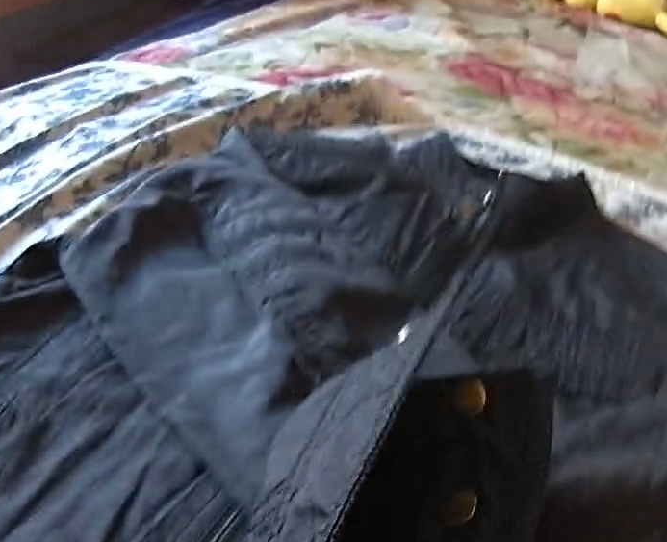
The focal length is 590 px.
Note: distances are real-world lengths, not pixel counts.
* **measured distance the point at <390, 271> to the point at <526, 163>:** 11.7 inches
* **range to the point at <561, 383>:** 13.0 inches
* **the point at <653, 224> camera distance:** 20.9 inches
* **farther target (the point at <390, 271>, the point at <526, 163>):** The point at <526, 163>
* **farther item, the point at <472, 92> vs the point at <250, 429>:** The point at <472, 92>
* **the point at <75, 140> distance from lens:** 23.8 inches
